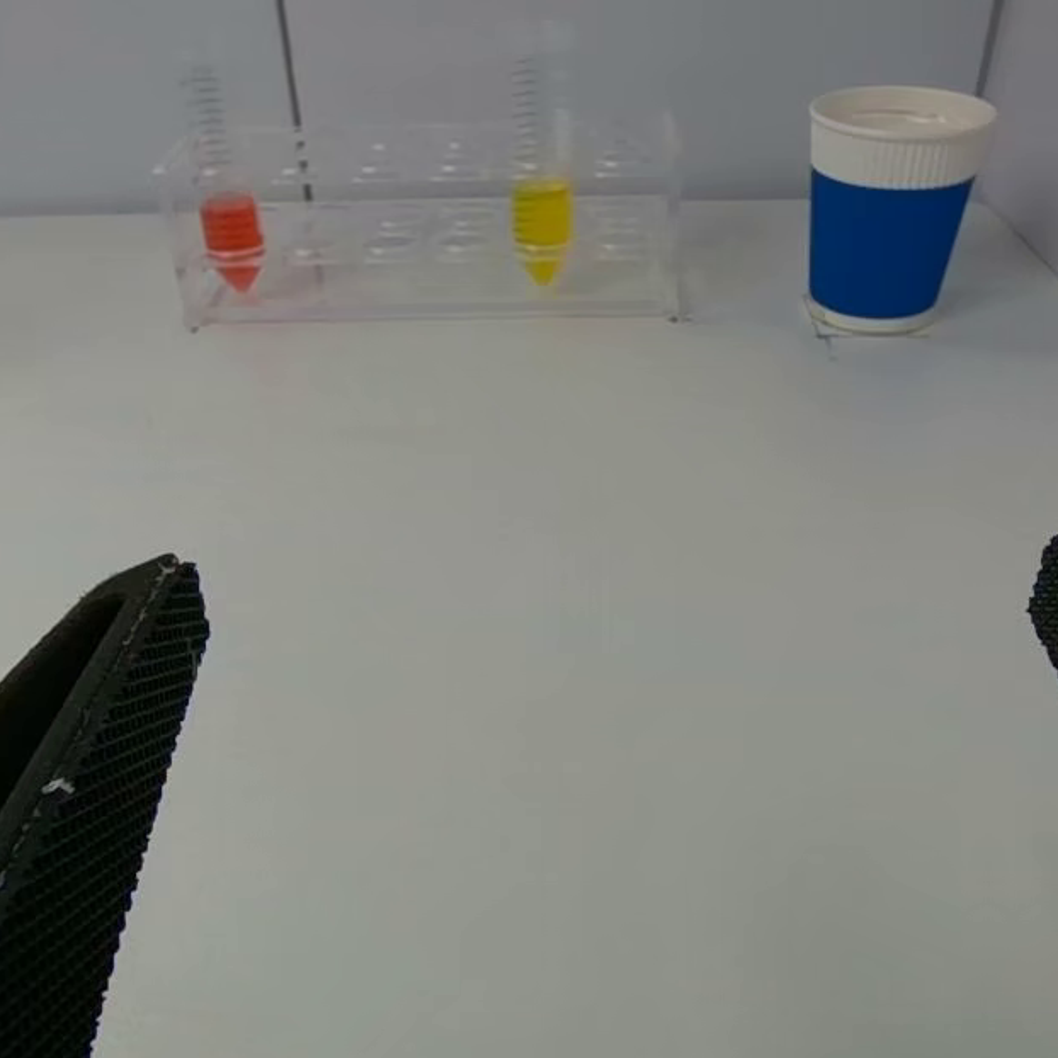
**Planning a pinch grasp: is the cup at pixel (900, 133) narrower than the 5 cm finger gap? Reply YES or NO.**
NO

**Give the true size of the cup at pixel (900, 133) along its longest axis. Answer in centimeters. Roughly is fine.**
Roughly 11 cm.

